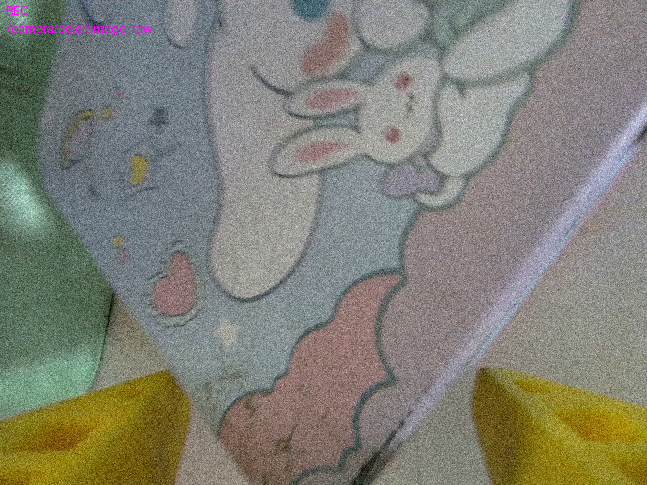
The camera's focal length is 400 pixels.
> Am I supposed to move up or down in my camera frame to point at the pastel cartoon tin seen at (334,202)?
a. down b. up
b
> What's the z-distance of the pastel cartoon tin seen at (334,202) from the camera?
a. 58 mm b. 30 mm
a
